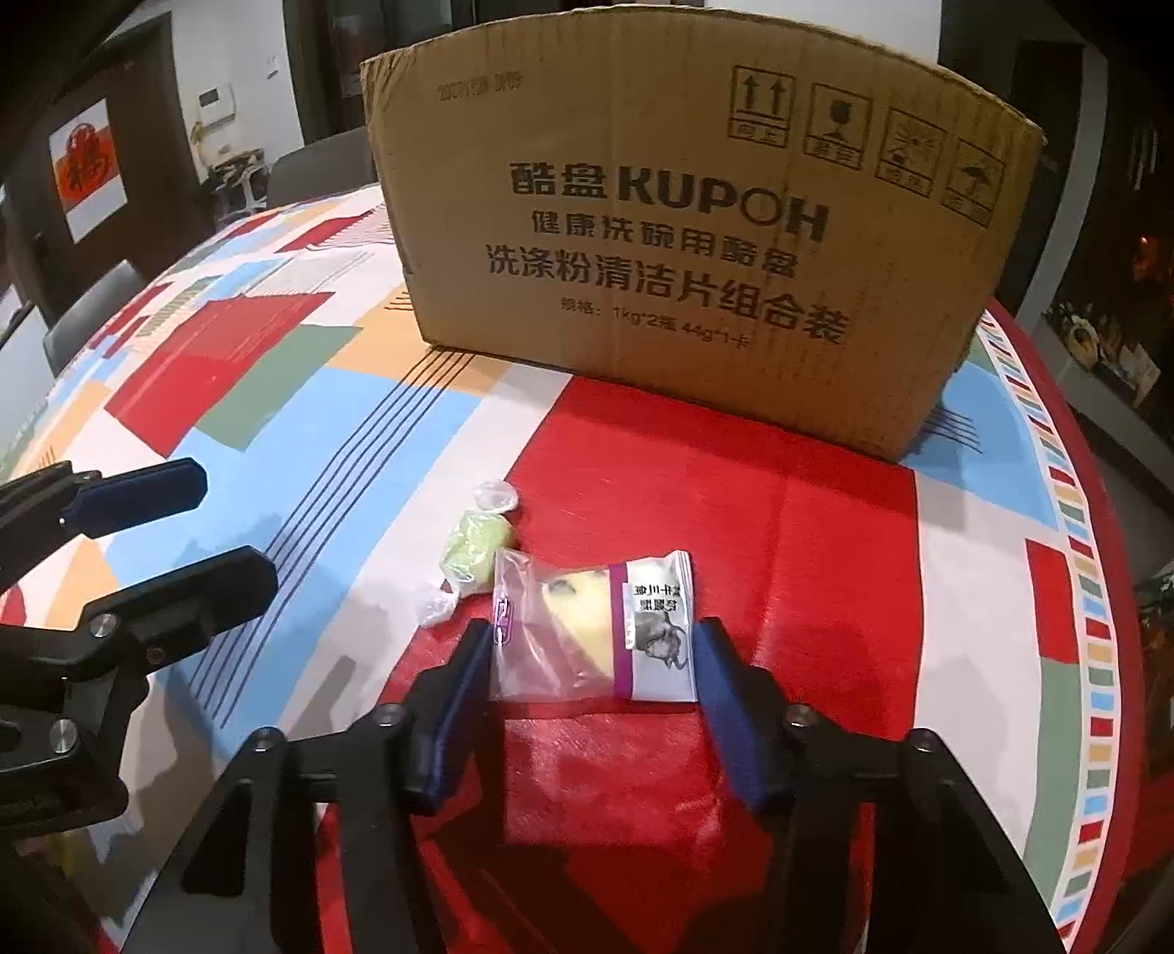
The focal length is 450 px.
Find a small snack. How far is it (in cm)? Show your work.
Position in the image: (605, 630)
Edge pixels: (494, 624), (690, 626)
Span in the image = √((690 − 494)² + (626 − 624)²) = 196 px
Real span ≈ 5.2 cm
Distance = focal length × real span ÷ span in the image = 450 × 5.2 ÷ 196 = 11.9 cm
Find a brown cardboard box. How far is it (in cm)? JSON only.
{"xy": [760, 216], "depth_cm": 10.8}
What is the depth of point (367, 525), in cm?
15.1
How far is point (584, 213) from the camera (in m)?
0.128
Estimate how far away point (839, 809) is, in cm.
5.0
